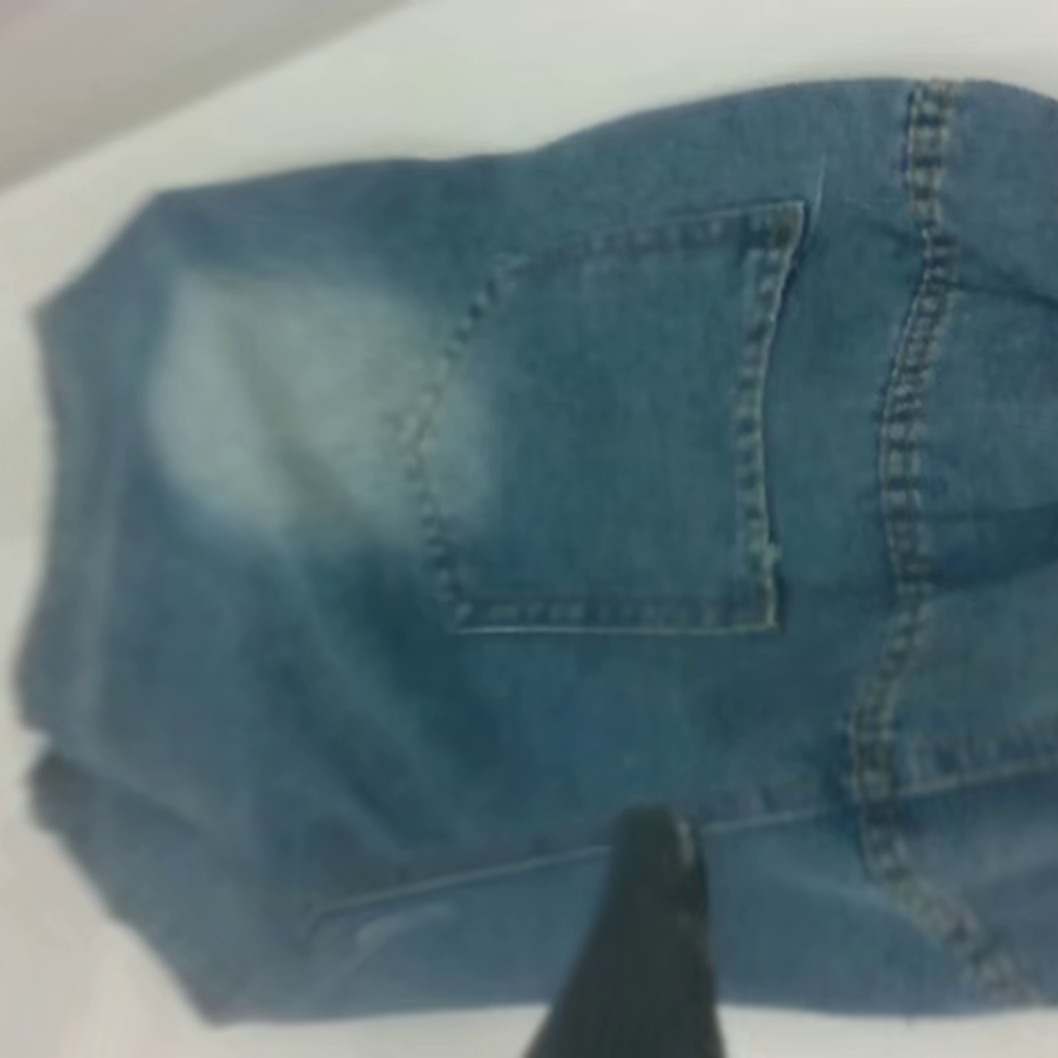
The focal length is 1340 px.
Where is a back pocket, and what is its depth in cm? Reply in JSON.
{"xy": [585, 435], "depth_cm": 38.3}
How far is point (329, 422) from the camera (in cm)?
44.9
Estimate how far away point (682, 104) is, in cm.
40.9
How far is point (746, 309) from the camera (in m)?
0.36
